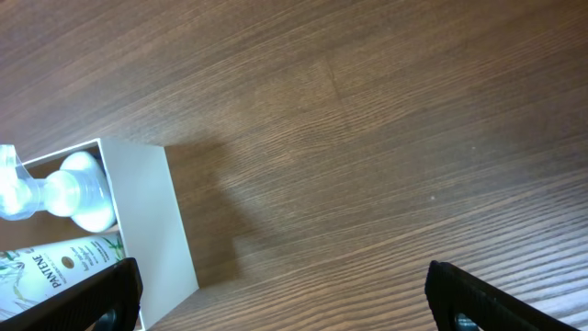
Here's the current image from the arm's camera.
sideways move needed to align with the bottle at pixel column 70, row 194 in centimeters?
19.3 left
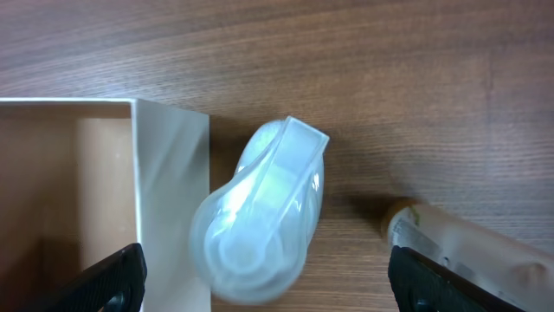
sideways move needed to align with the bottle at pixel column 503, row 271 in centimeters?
8.7 right
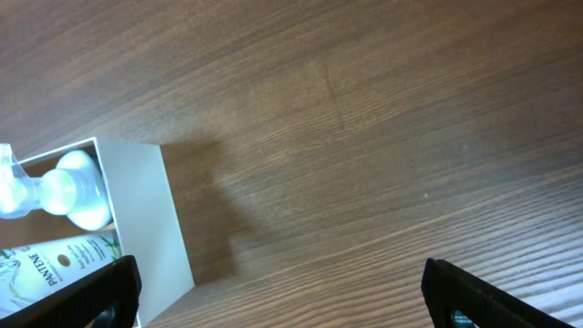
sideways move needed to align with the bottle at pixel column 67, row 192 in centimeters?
19.5 left
